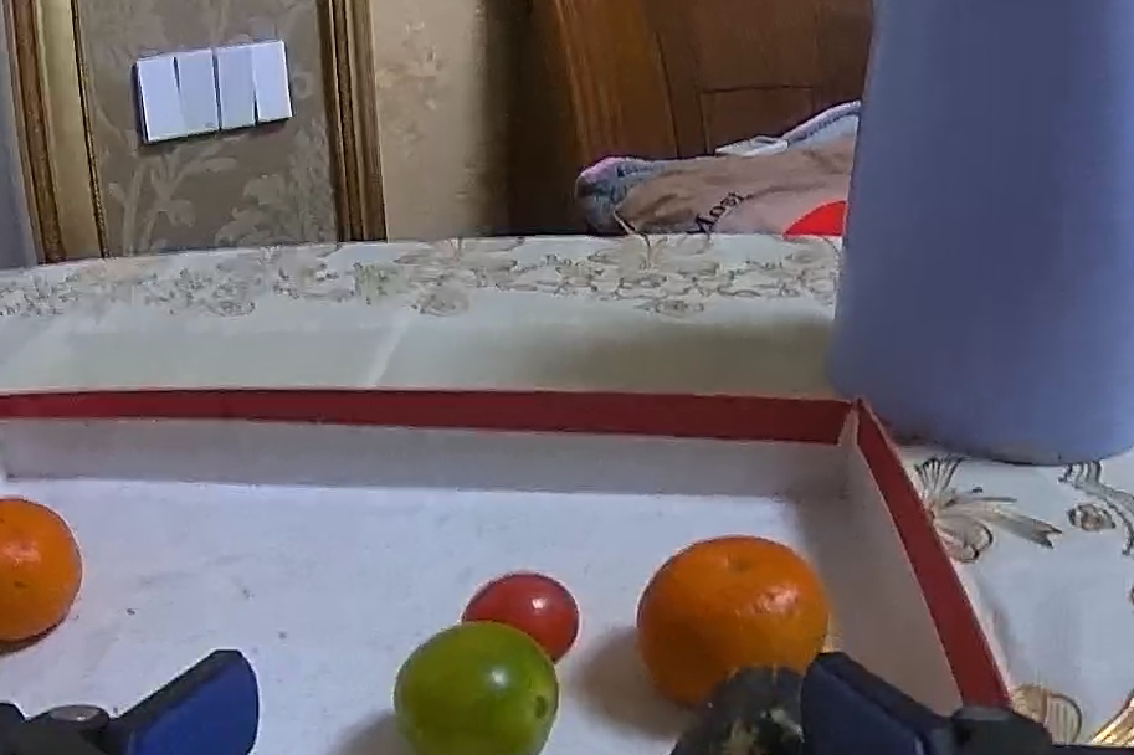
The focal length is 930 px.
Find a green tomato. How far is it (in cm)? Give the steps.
Pixel: (476, 694)
Edges: (395, 683), (555, 715)
Span in pixels = sqrt((555 - 395)^2 + (715 - 683)^2) = 163 px
Actual span: about 3.4 cm
Depth = focal length * actual span / span in pixels = 930 * 3.4 / 163 = 19.4 cm
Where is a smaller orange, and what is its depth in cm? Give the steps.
Pixel: (724, 605)
Edges: (638, 644), (820, 581)
Span in pixels = sqrt((820 - 638)^2 + (644 - 581)^2) = 193 px
Actual span: about 4.5 cm
Depth = focal length * actual span / span in pixels = 930 * 4.5 / 193 = 21.7 cm
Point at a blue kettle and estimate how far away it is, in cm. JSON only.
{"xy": [1021, 241], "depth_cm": 29.6}
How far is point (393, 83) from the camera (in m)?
1.10
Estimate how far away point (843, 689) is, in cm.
11.6
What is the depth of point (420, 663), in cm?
19.0
